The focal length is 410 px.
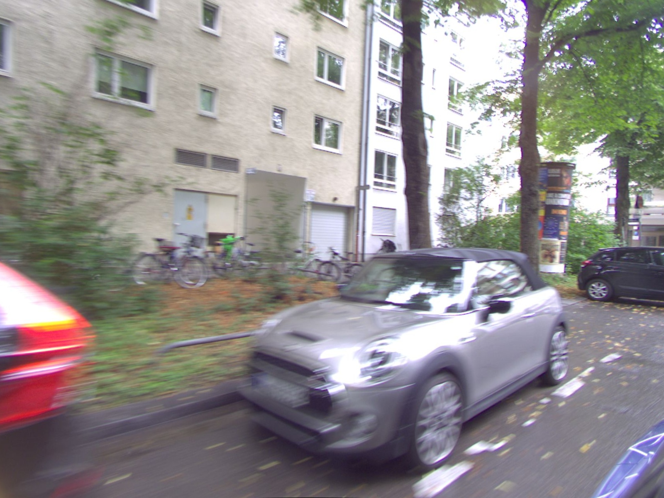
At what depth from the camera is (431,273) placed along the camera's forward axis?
4.83m

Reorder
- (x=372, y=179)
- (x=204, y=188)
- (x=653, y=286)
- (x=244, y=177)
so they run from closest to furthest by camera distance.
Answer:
(x=653, y=286), (x=204, y=188), (x=244, y=177), (x=372, y=179)

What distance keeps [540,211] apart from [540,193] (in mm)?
601

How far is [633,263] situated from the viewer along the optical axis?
10.9 m

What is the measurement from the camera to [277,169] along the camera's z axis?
1626cm

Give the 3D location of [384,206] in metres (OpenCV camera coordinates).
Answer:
(2.60, -2.10, 21.01)

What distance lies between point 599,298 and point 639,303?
32.7 inches

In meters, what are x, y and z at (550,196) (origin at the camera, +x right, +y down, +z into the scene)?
(7.59, -1.77, 14.75)

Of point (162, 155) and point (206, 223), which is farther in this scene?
point (206, 223)

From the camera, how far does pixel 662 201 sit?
28.4m

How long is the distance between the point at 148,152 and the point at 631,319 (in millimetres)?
13132

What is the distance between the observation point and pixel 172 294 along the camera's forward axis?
7758 millimetres

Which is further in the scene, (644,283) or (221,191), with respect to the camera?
(221,191)

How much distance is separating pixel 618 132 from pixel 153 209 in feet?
65.6

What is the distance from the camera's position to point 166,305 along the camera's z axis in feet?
22.3

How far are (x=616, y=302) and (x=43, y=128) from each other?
12859mm

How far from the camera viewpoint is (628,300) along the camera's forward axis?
1114 cm

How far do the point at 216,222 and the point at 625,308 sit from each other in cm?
1203

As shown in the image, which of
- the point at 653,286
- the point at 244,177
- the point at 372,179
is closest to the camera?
the point at 653,286

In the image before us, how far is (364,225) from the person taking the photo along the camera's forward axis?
19.8m

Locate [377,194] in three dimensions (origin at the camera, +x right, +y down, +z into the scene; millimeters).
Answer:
(2199, -2588, 20464)

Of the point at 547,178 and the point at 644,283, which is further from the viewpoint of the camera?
the point at 547,178

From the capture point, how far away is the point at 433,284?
4.87 metres
